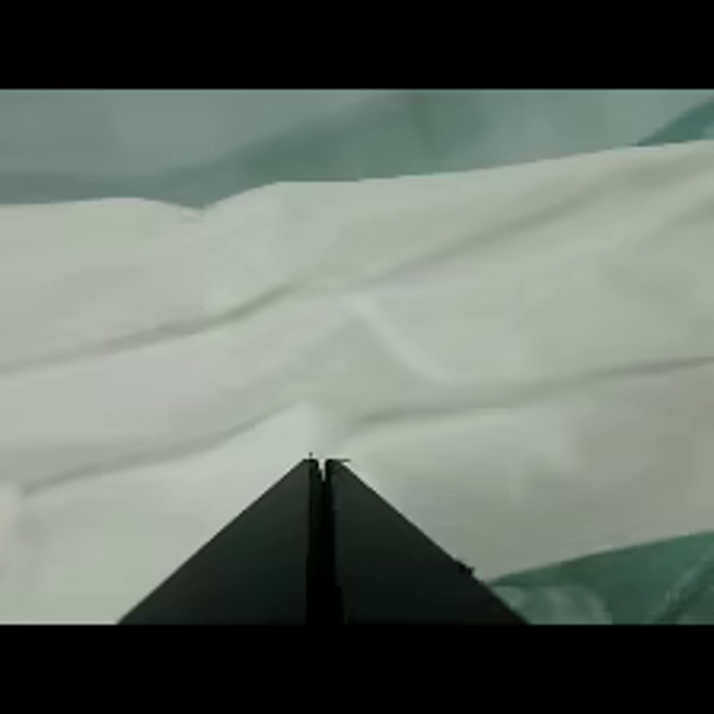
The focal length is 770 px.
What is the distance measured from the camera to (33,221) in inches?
9.31

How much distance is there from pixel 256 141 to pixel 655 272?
9.13 inches

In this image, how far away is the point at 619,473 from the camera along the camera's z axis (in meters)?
0.392

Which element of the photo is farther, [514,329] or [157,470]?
[514,329]

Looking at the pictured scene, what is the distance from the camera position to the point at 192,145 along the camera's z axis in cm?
26.4

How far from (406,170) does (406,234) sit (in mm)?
26

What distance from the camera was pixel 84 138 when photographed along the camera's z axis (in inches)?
9.61

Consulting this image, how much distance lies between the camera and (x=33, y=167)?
23.6 centimetres

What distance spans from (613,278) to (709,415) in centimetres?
11.3

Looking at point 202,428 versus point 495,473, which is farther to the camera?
point 495,473

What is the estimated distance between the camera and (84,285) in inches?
9.65

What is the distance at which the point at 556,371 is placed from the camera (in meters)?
0.363

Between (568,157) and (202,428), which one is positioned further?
(568,157)

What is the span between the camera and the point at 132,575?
25.8 cm

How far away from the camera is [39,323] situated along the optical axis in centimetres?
23.8

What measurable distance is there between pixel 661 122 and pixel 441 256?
0.165 meters

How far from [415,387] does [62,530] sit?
0.149 m

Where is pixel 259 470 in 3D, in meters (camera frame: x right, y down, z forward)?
(-0.027, 0.037, 0.282)

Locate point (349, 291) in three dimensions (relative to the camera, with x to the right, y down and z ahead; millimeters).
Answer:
(6, -30, 299)

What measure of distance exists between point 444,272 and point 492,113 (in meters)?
0.076

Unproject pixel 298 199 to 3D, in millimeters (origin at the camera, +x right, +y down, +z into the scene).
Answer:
(-13, -64, 286)
